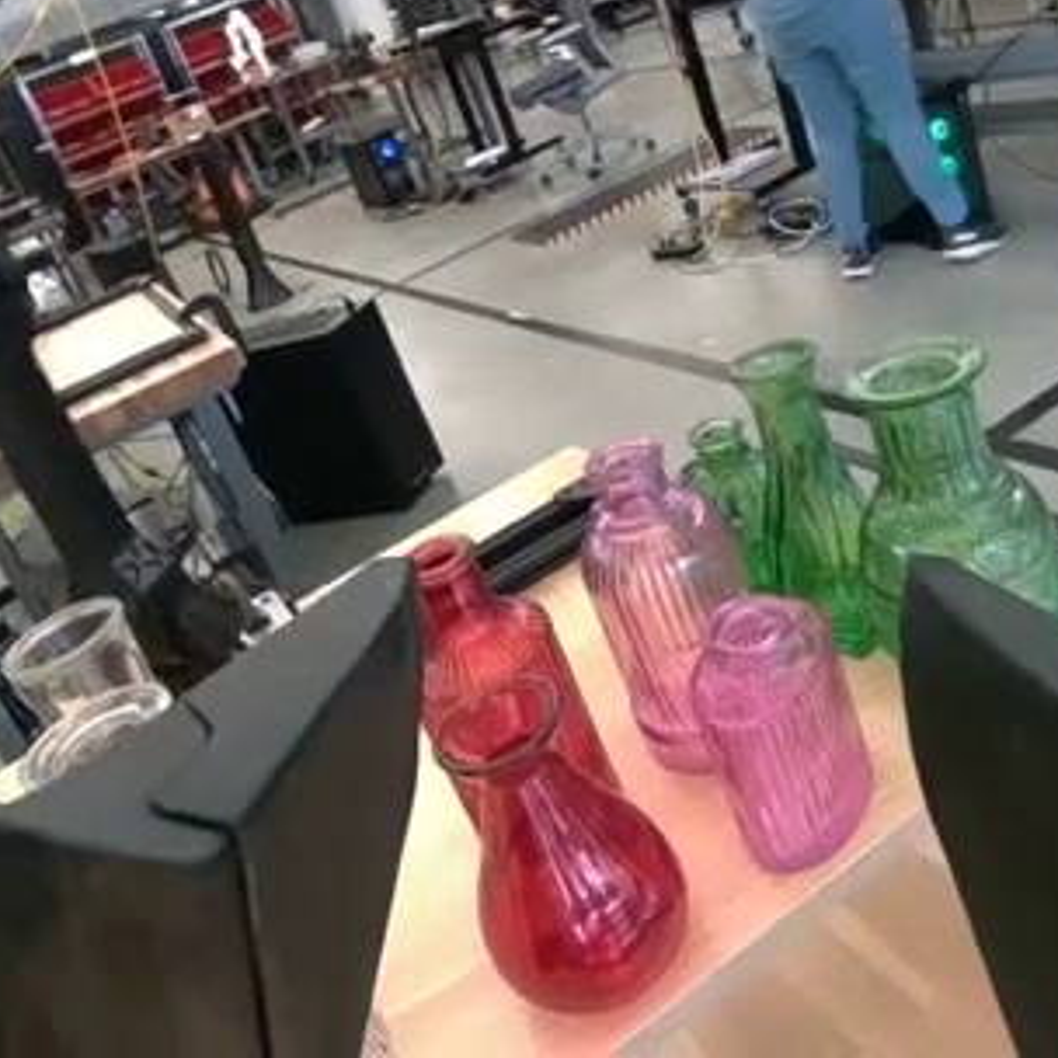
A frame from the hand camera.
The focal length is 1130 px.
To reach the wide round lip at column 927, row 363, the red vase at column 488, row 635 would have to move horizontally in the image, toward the right.
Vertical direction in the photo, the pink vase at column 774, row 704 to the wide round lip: up.
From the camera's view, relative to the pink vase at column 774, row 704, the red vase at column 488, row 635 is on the left.
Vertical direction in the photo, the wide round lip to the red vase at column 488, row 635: down.
